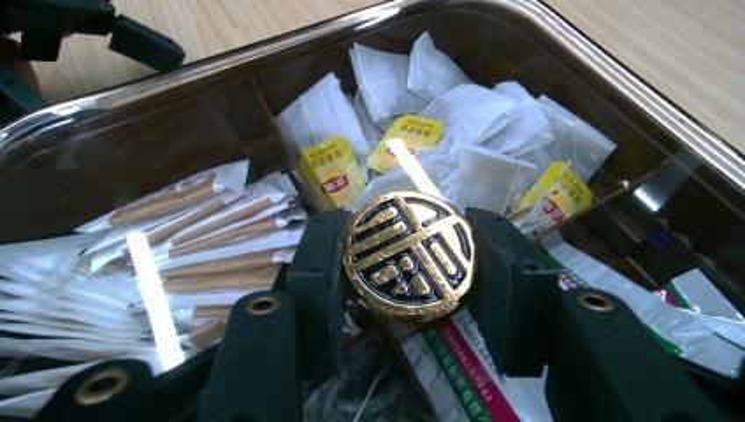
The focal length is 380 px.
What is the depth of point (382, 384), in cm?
11.1
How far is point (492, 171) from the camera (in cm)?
15.0
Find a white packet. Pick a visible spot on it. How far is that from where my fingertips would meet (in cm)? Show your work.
Where the fingertips would meet: pixel (402, 233), depth ~ 11.2 cm
White packet: pixel (224, 178), depth ~ 16.7 cm
Ahead = object depth - fingertip depth = 16.7 - 11.2 = 5.5 cm
Right of the fingertips ~ -7.3 cm
Down from the fingertips ~ -2.1 cm
Distance = sqrt(ahead**2 + right**2 + down**2) = sqrt(5.5**2 + (-7.3)**2 + (-2.1)**2) = 9.4 cm
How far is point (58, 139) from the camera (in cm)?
14.9
